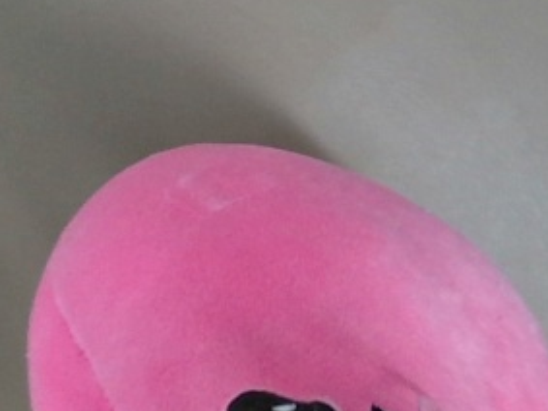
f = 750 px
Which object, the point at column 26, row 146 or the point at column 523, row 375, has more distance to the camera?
The point at column 26, row 146
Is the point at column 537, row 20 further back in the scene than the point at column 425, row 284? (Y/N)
Y
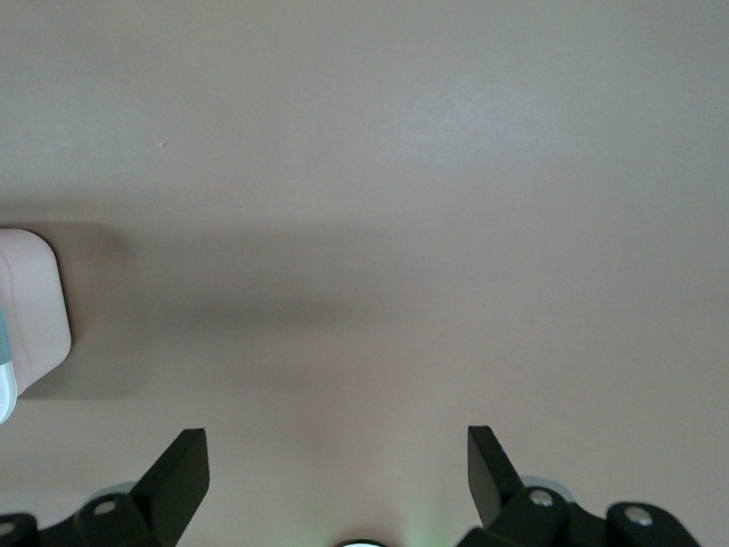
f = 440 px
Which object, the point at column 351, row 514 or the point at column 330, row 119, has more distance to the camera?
The point at column 351, row 514
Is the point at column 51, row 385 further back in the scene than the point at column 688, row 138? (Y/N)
Y
